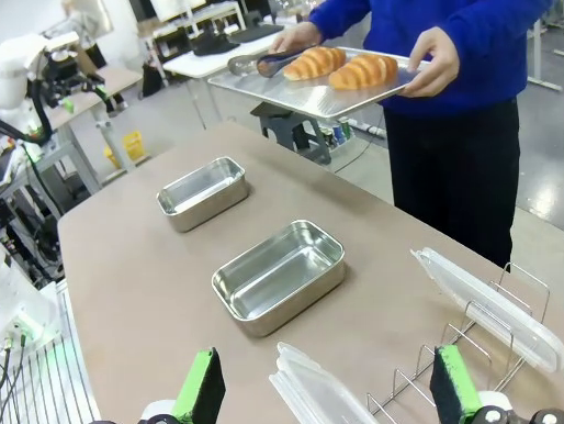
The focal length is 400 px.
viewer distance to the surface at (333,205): 731 millimetres
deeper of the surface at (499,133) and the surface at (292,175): The surface at (292,175)
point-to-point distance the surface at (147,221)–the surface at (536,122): 2552 millimetres
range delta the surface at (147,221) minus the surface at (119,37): -3924 millimetres
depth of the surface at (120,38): 4810 millimetres
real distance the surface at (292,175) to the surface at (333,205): 152 millimetres
